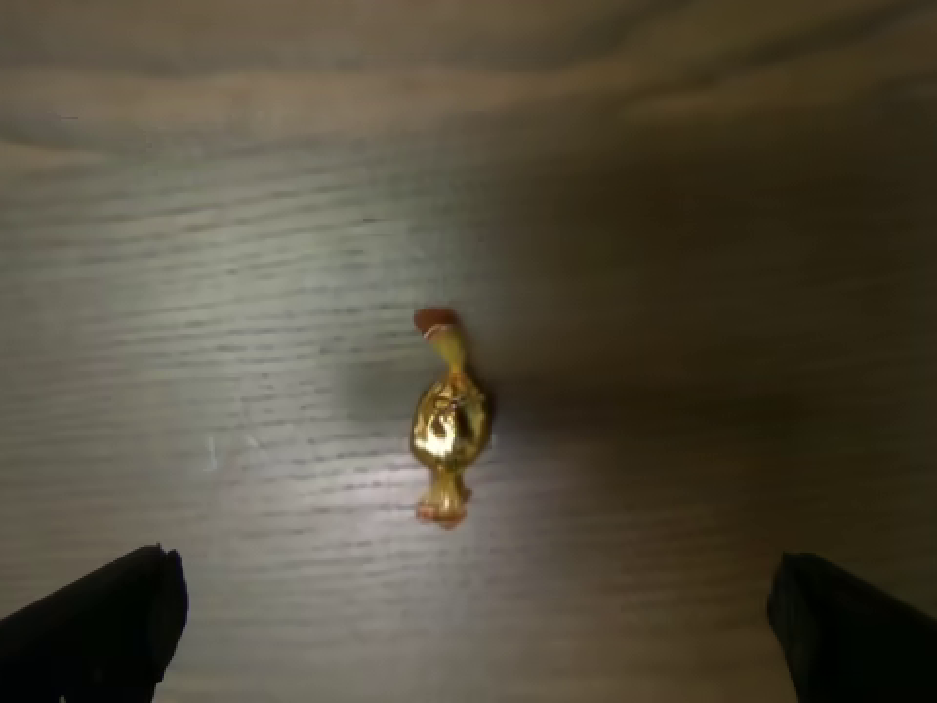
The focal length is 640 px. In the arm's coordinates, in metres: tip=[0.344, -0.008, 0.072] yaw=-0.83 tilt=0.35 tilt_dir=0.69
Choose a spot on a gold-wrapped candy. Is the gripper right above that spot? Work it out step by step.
Gold-wrapped candy: at (451, 428)
Where the gripper would land: (483, 429)
Gap right in the picture ≈ -0.009 m
Gap up in the picture ≈ 0.001 m
Picture right, in the arm's axes = (cos(yaw), sin(yaw)) = (cos(-0.83), sin(-0.83)) = (0.675, -0.738)
Picture up, in the arm's axes = (-sin(yaw), cos(yaw)) = (0.738, 0.675)
Move = gap right * picture right + gap up * picture up = -0.009 * (0.675, -0.738) + 0.001 * (0.738, 0.675) = (-0.005, 0.007) m
Target = tip + move = (0.344, -0.008) + (-0.005, 0.007) = (0.339, -0.001) m
Length of the move = sqrt((-0.005)^2 + 0.007^2) = 0.009 m
Lined up (within 0.02 m)? 0.009 < 0.02, so yes
